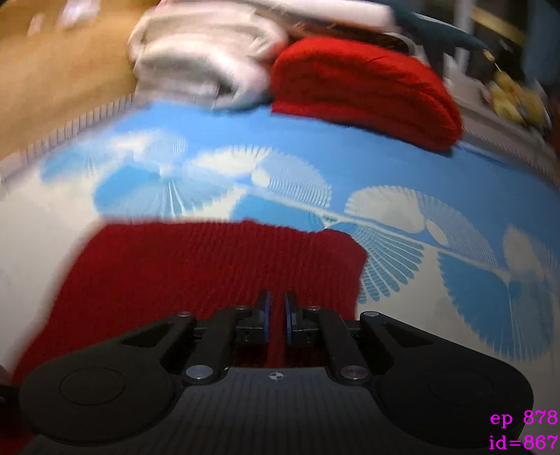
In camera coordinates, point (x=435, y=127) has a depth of 55.0 centimeters.
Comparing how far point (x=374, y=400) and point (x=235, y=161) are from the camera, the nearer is point (x=374, y=400).
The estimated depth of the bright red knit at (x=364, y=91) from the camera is 56.4 centimeters.
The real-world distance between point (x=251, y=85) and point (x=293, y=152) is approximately 29.4 centimeters.
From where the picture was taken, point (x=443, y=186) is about 46.8 centimeters away.
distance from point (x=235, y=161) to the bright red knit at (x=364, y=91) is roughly 38.1 centimeters
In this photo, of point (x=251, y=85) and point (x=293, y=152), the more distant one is point (x=251, y=85).
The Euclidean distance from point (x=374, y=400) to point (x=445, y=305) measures 27.3 centimeters.
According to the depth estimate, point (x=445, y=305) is 25.3 centimeters from the camera.
